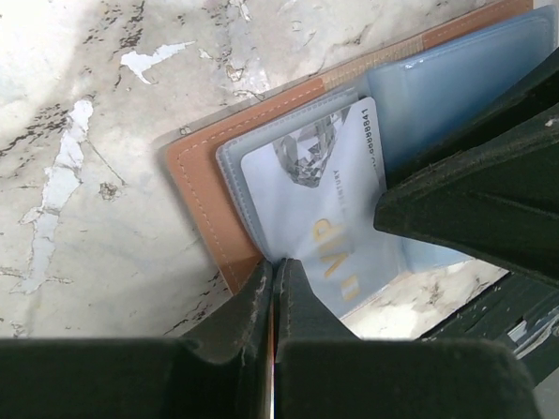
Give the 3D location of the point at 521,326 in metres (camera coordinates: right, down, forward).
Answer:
(0.162, 0.078, 0.260)

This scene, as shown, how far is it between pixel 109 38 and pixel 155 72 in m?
0.014

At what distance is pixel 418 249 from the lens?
0.174 metres

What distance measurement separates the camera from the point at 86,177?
0.121 metres

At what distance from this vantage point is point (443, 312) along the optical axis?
218mm

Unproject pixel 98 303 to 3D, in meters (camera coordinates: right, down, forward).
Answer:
(-0.059, 0.031, 0.136)

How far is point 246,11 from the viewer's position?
12.4 centimetres

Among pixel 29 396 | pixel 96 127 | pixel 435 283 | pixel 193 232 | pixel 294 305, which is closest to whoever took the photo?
pixel 29 396

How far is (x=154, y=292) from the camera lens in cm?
14.3

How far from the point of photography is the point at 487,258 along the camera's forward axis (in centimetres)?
13.2

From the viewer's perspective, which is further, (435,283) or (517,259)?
(435,283)

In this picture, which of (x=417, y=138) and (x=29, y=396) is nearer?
(x=29, y=396)

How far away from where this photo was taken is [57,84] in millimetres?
111

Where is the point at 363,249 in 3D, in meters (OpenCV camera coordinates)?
(0.034, 0.016, 0.164)

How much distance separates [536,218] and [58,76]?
5.68 inches

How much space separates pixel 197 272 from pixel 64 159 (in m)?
0.056

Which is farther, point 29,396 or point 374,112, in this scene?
point 374,112

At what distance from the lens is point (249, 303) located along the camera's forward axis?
99 mm

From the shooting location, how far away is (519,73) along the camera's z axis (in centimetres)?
15.7

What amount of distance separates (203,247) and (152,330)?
0.035m

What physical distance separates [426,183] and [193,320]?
9.7cm

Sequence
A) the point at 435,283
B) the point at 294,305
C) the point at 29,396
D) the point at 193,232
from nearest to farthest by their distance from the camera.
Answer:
the point at 29,396
the point at 294,305
the point at 193,232
the point at 435,283
